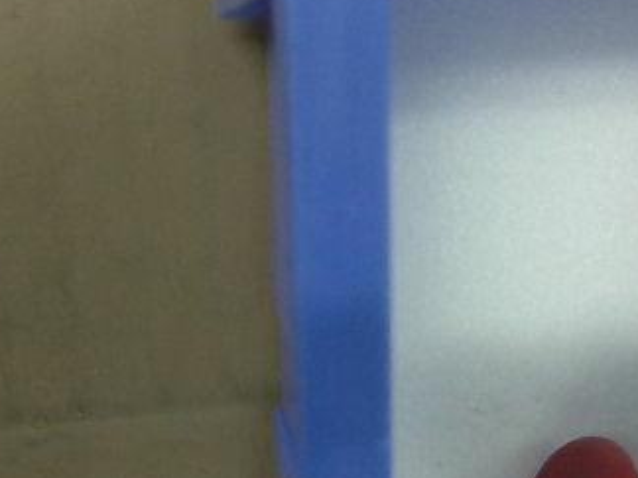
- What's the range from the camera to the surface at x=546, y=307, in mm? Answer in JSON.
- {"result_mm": 253}
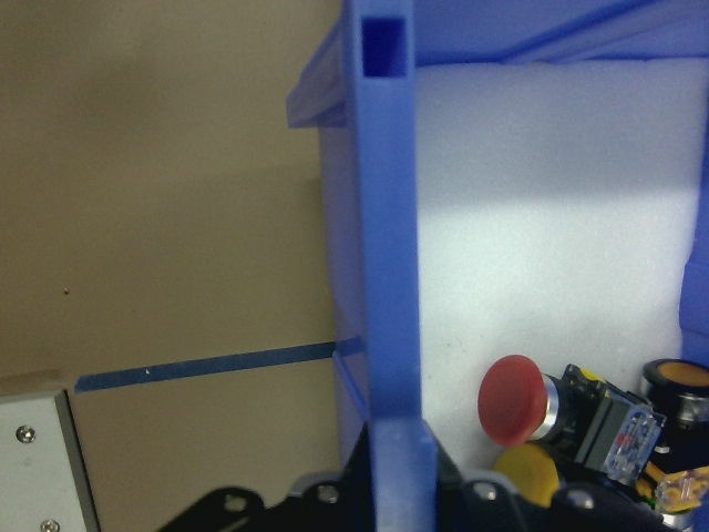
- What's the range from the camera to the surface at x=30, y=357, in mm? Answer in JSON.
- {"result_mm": 296}
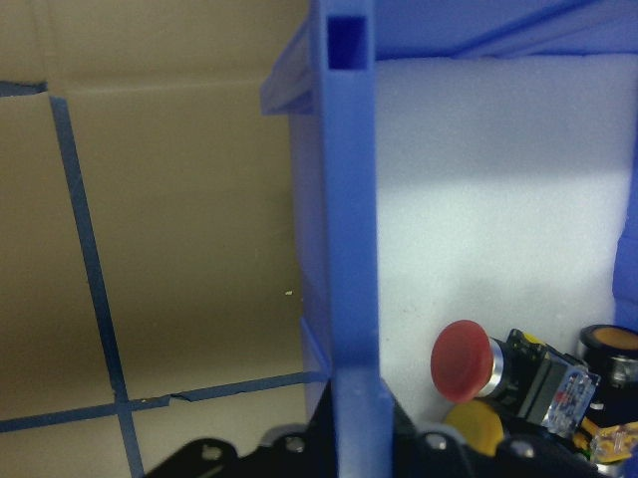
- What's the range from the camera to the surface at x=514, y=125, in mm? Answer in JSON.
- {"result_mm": 243}
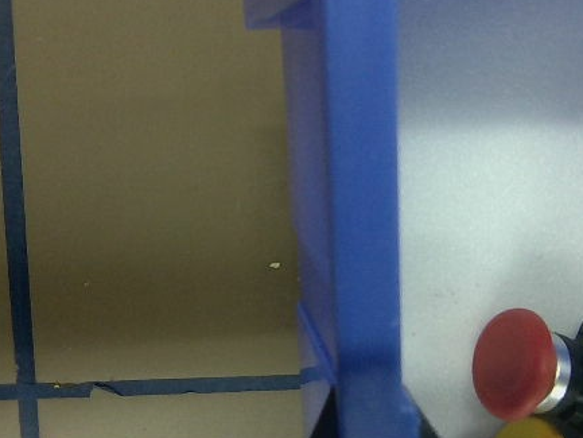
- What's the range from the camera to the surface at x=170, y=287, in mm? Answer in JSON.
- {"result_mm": 355}
